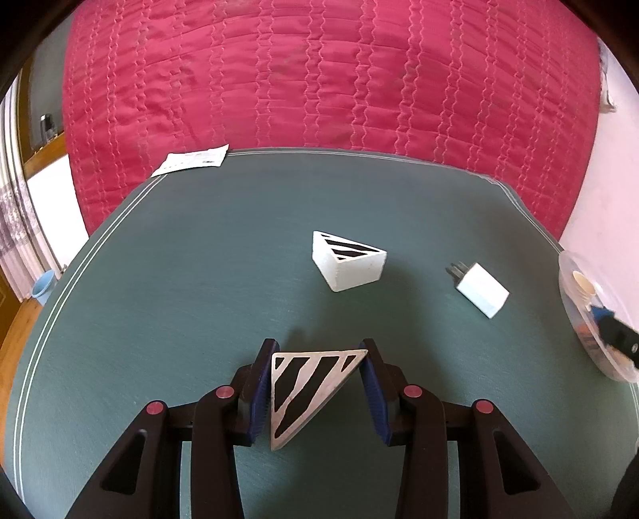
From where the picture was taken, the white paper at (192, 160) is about 39 cm away.
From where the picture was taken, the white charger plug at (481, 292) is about 17 cm away.
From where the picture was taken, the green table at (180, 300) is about 17 cm away.
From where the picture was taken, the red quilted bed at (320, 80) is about 37 cm away.
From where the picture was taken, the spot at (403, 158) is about 46 cm away.
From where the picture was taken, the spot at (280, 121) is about 43 cm away.
